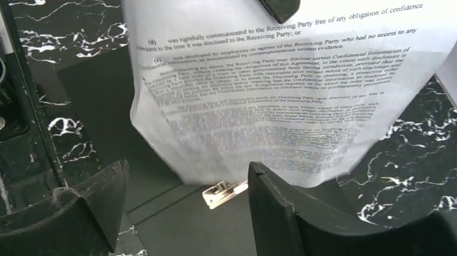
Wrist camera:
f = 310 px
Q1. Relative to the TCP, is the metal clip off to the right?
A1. Yes.

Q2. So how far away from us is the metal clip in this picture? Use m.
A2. 0.452 m.

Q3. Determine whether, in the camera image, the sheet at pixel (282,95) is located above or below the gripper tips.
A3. Above.

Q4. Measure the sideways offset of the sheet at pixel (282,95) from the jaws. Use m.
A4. Right by 0.060 m.

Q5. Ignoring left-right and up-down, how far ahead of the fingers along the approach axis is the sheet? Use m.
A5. 0.061 m.

